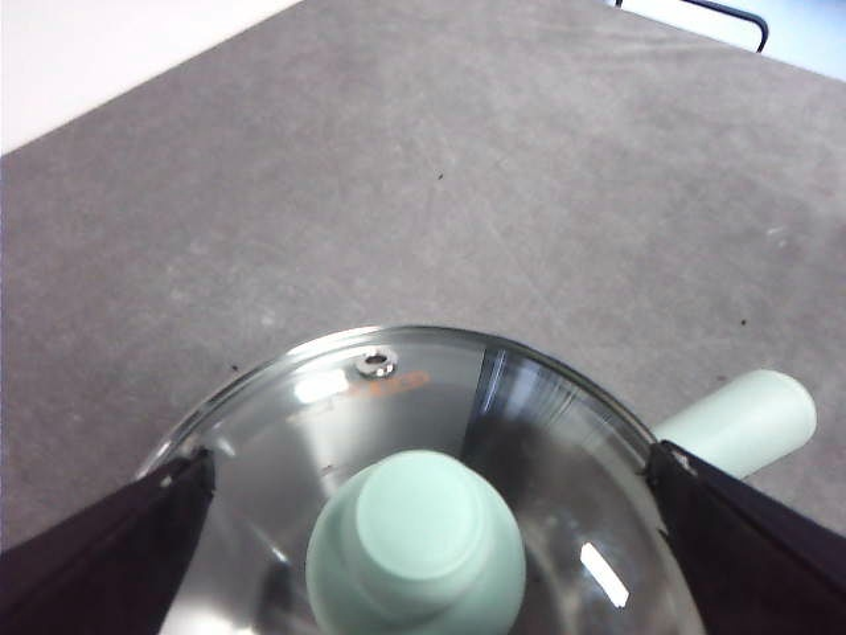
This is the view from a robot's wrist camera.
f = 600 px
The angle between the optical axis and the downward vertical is 38 deg.
